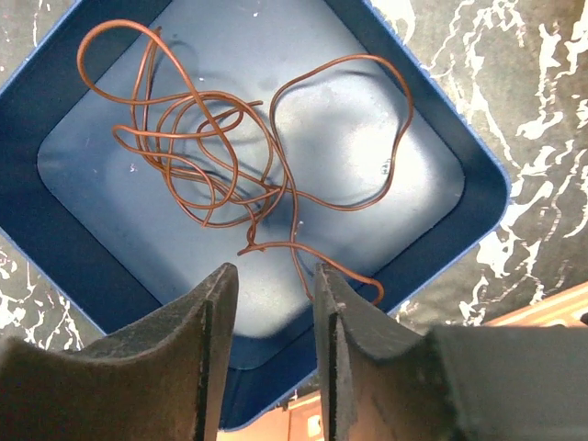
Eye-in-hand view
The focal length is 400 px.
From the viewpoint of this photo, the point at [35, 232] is 19.3 cm away.
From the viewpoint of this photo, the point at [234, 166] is 19.7 cm away.
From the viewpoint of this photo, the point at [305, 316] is 23.7 cm away.
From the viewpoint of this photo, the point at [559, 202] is 22.1 cm away.
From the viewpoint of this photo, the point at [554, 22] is 20.4 cm away.
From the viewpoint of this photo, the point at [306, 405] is 24.2 cm away.
